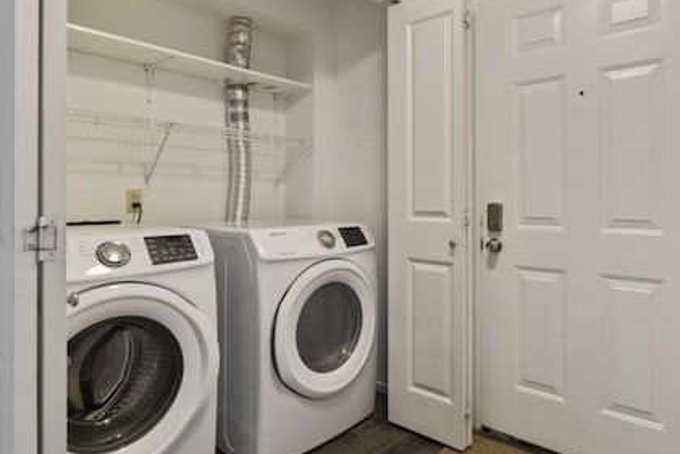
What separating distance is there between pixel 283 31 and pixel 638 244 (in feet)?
7.34

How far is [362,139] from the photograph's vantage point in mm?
2685

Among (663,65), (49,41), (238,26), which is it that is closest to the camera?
(49,41)

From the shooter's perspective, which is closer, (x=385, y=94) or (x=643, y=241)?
(x=643, y=241)

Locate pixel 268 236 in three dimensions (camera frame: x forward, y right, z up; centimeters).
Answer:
(195, -28, -3)

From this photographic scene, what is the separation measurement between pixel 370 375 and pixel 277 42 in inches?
80.6

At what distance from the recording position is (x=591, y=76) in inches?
65.3

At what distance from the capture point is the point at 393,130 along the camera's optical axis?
7.22 ft

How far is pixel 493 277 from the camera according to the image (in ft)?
6.73

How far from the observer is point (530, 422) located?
78.0 inches

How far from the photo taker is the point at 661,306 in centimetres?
158

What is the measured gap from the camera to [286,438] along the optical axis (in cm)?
199

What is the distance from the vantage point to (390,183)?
7.38 ft

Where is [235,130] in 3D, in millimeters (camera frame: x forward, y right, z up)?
(2537, -554, 536)

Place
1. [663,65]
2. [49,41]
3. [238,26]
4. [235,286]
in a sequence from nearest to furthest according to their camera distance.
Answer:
[49,41] → [663,65] → [235,286] → [238,26]

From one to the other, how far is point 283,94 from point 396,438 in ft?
6.63

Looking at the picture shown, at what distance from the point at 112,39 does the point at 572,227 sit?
6.66 ft

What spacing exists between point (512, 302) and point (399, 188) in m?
0.75

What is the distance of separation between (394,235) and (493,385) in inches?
32.6

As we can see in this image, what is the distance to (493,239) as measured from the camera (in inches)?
80.1

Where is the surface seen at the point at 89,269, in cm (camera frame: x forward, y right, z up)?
(148, -73, -11)

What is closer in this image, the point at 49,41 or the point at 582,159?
the point at 49,41

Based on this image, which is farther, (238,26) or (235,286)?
(238,26)
